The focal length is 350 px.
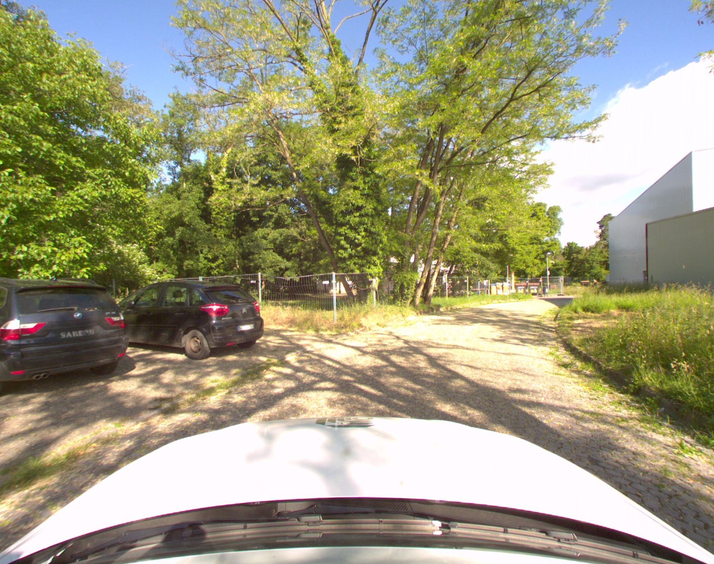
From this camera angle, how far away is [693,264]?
19385mm

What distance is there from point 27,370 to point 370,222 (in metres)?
11.9

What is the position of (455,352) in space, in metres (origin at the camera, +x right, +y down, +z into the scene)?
(2.20, 1.58, 8.08)

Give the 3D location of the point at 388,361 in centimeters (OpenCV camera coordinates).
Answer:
(60, 157, 701)

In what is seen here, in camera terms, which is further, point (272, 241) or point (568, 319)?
point (272, 241)

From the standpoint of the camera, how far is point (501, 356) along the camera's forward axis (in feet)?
25.3

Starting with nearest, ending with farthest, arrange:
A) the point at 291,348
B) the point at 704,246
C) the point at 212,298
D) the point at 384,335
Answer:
the point at 212,298, the point at 291,348, the point at 384,335, the point at 704,246

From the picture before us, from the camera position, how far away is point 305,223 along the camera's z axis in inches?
1285

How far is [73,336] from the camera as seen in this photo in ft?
16.0

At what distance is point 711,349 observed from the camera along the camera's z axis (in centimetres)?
507

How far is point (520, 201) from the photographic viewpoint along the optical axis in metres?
25.0

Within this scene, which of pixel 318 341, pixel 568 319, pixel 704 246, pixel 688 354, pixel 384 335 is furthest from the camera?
pixel 704 246

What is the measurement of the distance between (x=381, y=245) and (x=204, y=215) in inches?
1038

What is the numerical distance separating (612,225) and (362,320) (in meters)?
87.6

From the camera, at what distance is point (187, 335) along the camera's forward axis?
7.44 meters

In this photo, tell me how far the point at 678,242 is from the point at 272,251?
28275 millimetres

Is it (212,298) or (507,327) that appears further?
(507,327)

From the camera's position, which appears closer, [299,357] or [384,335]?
[299,357]

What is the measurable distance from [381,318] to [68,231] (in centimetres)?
1147

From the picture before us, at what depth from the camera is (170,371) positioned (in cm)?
633

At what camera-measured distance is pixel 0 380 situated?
4.53 meters

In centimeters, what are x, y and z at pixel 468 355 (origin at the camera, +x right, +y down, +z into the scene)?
(237, 157, 770)

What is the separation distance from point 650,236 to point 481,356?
2705 cm
